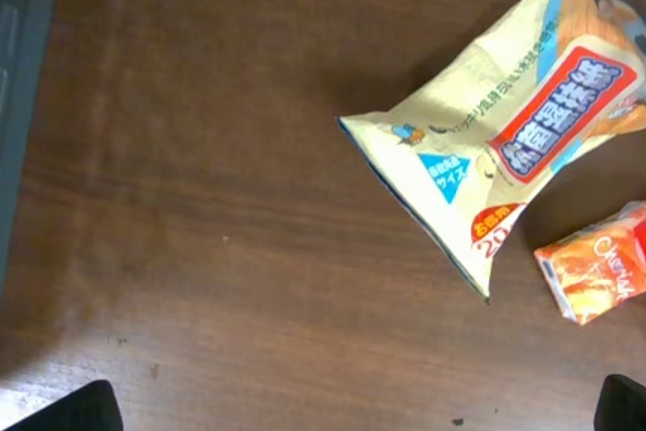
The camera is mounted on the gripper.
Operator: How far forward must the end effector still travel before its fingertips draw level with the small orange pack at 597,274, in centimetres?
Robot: 19
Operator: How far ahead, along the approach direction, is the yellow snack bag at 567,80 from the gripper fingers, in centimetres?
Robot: 22
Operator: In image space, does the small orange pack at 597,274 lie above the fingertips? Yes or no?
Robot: yes
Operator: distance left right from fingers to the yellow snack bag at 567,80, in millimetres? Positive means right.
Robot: +120
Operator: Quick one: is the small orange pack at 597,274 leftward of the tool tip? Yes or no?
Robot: no
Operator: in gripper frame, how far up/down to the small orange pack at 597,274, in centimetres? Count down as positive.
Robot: +8
